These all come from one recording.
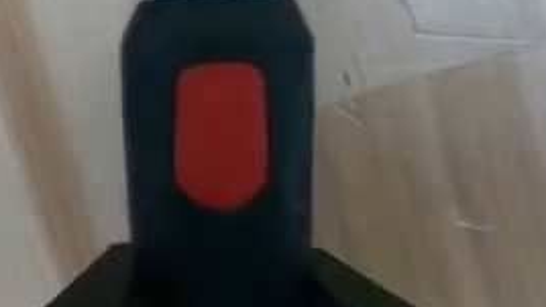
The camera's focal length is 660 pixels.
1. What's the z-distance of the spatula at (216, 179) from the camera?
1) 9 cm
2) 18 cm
1
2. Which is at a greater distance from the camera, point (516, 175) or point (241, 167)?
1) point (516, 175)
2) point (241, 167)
1
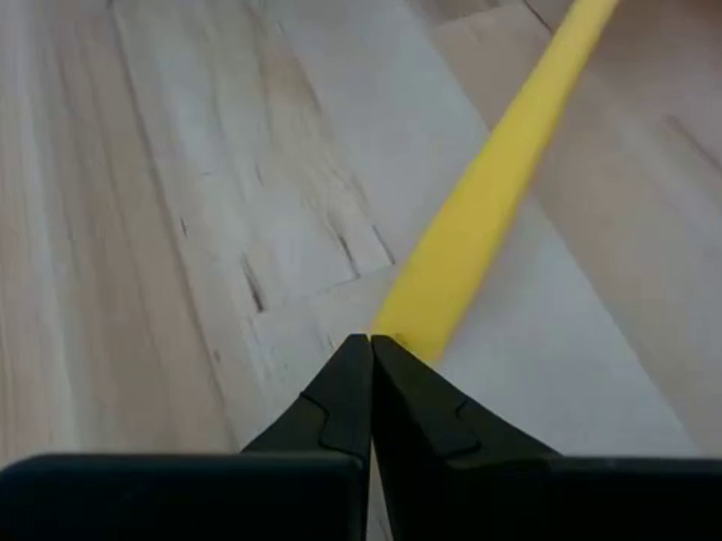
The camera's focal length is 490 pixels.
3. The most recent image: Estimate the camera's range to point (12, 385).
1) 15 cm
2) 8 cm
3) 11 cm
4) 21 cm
3
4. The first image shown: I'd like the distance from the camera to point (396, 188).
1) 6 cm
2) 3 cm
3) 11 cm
3
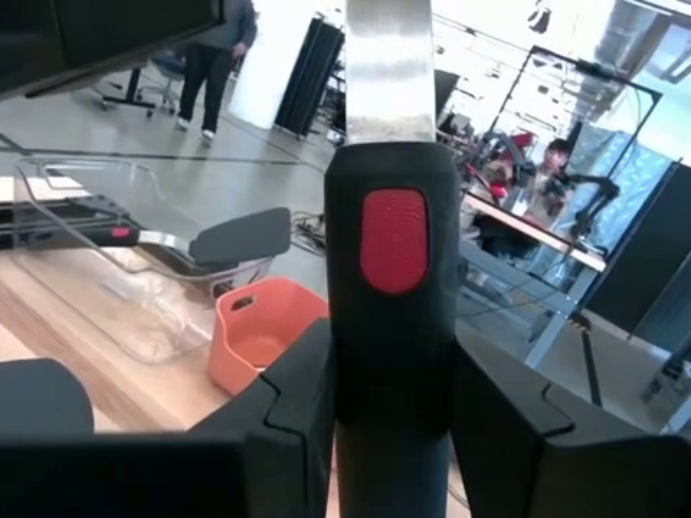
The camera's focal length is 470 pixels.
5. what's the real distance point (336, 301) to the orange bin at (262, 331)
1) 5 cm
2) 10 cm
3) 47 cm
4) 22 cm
3
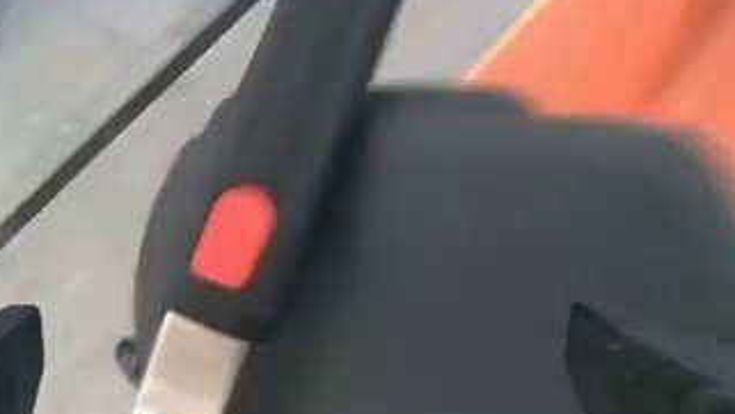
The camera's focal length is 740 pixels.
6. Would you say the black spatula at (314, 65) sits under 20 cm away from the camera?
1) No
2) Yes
2
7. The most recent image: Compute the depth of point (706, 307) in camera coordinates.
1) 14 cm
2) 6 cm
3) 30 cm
1
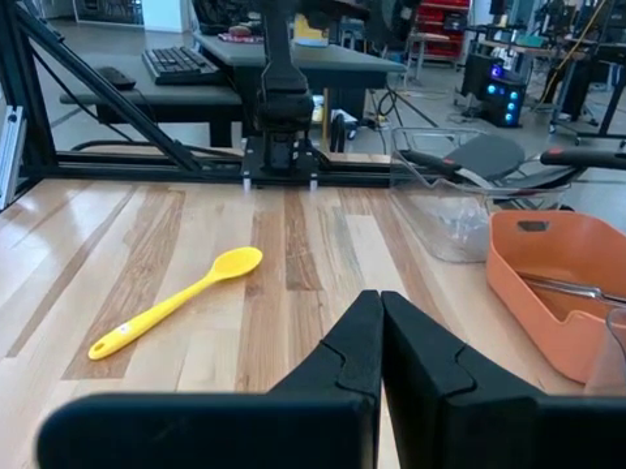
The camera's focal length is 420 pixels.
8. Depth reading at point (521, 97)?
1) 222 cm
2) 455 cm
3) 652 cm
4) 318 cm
2
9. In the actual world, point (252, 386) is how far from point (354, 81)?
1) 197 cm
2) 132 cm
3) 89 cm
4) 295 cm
3
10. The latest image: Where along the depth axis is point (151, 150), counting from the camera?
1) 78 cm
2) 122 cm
1
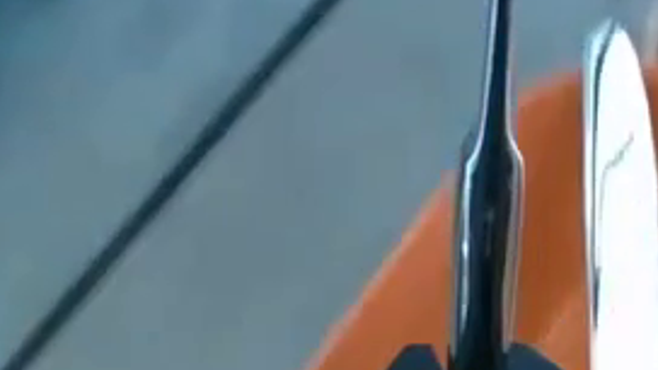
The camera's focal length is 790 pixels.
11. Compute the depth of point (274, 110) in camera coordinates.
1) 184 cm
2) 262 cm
1
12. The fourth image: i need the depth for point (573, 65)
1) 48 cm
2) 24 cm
2
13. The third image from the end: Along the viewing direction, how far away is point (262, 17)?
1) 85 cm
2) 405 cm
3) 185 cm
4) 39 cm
3
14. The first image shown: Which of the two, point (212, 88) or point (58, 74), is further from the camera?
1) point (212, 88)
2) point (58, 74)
2
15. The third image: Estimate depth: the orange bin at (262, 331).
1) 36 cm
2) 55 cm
2
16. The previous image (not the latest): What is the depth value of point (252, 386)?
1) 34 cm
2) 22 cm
1
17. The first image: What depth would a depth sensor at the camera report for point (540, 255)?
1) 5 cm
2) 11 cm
2
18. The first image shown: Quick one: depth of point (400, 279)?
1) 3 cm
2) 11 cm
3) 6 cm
2
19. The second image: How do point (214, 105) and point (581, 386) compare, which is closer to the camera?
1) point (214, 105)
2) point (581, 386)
2
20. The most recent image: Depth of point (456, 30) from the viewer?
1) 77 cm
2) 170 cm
2
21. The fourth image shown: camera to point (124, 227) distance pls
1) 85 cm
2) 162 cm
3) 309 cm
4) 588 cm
2
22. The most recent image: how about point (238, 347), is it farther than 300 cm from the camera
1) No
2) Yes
1
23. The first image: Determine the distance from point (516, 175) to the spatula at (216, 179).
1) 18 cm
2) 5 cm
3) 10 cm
2
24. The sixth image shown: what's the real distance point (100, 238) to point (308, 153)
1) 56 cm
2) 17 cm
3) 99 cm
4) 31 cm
1
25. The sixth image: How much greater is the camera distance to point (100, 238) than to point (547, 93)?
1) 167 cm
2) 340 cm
1
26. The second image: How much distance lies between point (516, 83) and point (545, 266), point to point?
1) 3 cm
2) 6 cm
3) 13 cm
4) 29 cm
2
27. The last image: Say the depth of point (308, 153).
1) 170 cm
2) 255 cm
1
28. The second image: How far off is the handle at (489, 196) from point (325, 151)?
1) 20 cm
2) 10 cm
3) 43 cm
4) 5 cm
4
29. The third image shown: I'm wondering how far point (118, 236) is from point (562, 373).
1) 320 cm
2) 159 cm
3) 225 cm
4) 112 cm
1
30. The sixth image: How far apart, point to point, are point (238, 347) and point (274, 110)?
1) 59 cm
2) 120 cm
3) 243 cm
1
